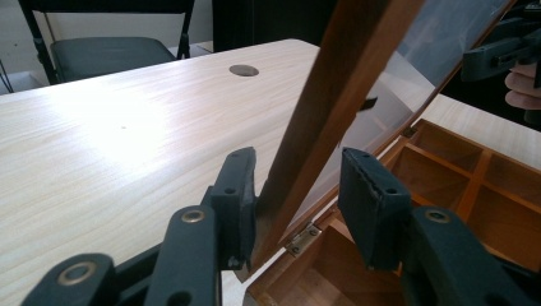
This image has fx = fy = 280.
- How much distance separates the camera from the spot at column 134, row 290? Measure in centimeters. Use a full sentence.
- The estimated depth of the spot at column 134, row 290 from the camera is 6.1 cm.
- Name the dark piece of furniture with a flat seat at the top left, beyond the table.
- A chair
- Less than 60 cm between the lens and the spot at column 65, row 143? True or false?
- True.
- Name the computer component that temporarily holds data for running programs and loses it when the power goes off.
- RAM
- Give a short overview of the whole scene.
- An open wooden box with divided compartments rests on a pale wood-grain table, and its lid has a clear panel in a brown frame. Two dark gripper fingers reach in from the bottom of the view, on either side of the lid's frame. A dark chair stands beyond the table.
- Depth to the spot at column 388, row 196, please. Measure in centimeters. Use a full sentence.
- The distance from the camera to the spot at column 388, row 196 comes out to 7.0 cm.
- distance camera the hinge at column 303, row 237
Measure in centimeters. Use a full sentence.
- In camera coordinates, the hinge at column 303, row 237 has a depth of 15.5 cm.
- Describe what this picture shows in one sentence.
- A dark gripper is at the raised lid of a wooden box with compartments, which sits on a light wood-grain table.
